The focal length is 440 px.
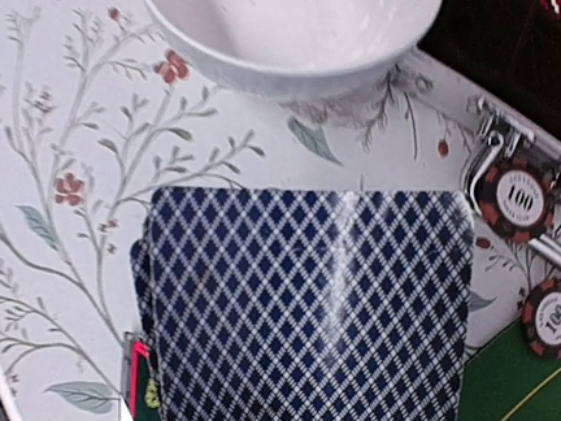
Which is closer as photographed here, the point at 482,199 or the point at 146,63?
the point at 482,199

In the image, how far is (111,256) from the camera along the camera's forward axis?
185 mm

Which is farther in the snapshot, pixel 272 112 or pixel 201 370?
pixel 272 112

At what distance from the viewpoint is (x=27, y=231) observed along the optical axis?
185 mm

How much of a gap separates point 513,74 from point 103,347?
9.11 inches

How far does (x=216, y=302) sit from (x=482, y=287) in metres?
0.164

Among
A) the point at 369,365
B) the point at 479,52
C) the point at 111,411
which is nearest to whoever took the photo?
the point at 369,365

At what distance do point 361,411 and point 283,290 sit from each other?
2.4cm

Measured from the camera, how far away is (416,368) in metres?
0.065

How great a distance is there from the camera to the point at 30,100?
19.8 centimetres

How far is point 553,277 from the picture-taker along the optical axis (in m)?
0.193

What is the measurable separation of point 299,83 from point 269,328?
0.324 feet

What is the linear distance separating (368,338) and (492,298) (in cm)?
15.4

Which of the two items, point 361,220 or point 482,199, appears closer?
point 361,220

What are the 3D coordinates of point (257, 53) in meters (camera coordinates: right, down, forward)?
(-0.011, -0.072, 0.196)

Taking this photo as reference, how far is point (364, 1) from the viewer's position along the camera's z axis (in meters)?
0.184

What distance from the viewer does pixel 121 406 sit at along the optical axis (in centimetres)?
17.1

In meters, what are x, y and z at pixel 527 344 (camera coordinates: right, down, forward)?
(0.118, 0.064, 0.182)

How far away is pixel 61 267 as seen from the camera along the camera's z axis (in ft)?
0.599

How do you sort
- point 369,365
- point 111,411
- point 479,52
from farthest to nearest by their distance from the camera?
point 479,52, point 111,411, point 369,365

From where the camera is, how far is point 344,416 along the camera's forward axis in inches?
2.56

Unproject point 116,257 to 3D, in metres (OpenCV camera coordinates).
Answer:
(-0.072, 0.020, 0.185)

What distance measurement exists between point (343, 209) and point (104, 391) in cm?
16.0
